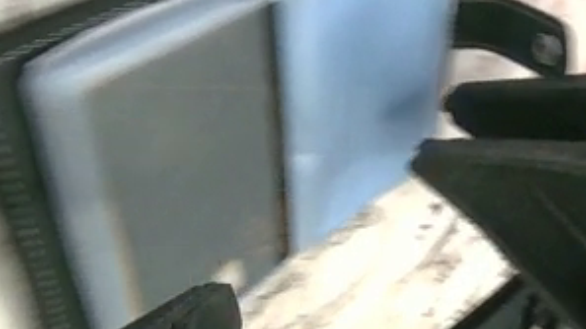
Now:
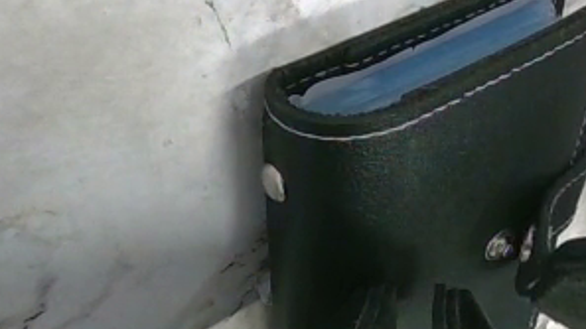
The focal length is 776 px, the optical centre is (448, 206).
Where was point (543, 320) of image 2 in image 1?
[455, 218]
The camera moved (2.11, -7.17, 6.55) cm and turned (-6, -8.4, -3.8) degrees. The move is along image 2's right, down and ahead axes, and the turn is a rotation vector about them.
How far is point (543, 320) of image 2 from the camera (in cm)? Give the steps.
Match in image 1: (455, 218)
Lens distortion: small
Without the rotation = (455, 218) rotated by (6, 8.4, 3.8) degrees = (572, 140)
Shift in y = 140 - 320 = -180 px
Pixels from centre = 140 - 206 = -66 px
Depth = (focal length * move down - pixels from centre * move ahead) / shift = (776 * (-7.17) - (-66) * 6.55) / (-180) = (-5563.92 - (-432.3)) / (-180) = -5131.62 / (-180) = 28.5 cm
